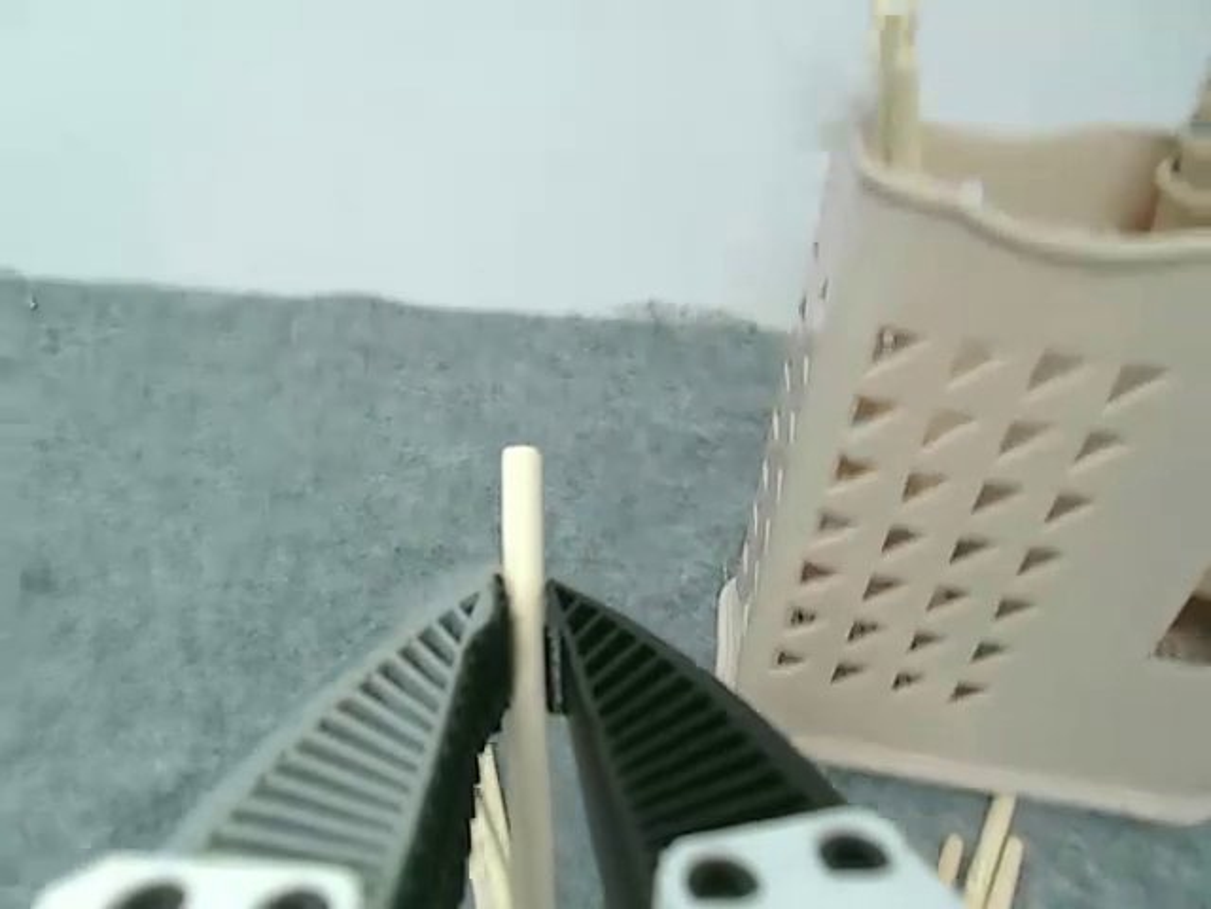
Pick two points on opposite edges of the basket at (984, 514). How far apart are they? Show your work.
Physical size ≈ 17.3 cm
Edges: (953, 783), (1059, 135)
Size in the image = √((1059 − 953)² + (783 − 135)²) = 657 px
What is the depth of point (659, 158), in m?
0.384
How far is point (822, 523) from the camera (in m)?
0.203
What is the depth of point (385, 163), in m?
0.384
